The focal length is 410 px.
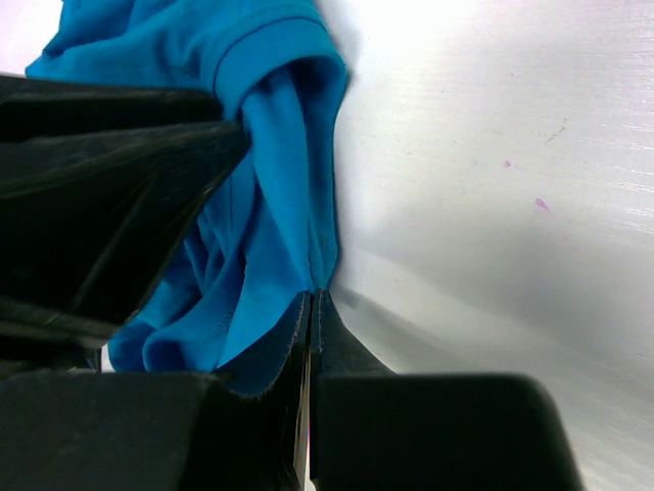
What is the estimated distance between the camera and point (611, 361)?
112mm

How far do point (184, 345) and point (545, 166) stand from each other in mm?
173

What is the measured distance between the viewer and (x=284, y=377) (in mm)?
75

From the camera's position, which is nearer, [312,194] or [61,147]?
[61,147]

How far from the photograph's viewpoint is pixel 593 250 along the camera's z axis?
0.11 metres

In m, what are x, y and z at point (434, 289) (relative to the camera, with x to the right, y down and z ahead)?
(0.038, 0.015, 0.145)

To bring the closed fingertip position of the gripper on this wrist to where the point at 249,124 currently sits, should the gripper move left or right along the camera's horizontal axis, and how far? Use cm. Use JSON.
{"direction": "left", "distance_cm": 2.4}

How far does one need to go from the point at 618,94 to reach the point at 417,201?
6.5 cm

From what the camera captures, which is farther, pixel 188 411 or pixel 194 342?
pixel 194 342

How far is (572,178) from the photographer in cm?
11.3

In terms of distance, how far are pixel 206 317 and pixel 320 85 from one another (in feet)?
0.38

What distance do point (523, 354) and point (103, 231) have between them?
0.14 m

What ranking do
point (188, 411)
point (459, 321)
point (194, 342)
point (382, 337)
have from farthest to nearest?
point (194, 342), point (382, 337), point (459, 321), point (188, 411)

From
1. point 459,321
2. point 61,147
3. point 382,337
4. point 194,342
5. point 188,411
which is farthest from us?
point 194,342

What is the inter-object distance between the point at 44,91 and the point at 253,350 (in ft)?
0.33

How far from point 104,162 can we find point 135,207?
0.066 feet

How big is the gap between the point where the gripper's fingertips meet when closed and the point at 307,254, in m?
0.02

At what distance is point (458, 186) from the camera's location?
0.14m

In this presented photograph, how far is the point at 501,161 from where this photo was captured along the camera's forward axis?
0.412ft

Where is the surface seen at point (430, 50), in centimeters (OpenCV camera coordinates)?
(3.5, -6.7, 13.6)

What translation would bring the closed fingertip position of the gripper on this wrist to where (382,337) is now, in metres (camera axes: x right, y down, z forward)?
(0.027, 0.016, 0.014)

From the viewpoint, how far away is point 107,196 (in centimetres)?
11.6

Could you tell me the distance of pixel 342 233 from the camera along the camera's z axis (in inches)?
6.73

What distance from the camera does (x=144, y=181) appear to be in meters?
0.12

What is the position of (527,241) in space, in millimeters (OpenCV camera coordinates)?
(61, -2, 123)

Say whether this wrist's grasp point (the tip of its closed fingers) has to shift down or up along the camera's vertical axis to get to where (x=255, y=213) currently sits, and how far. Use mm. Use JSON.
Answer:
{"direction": "up", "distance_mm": 34}

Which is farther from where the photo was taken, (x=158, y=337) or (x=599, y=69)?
(x=158, y=337)
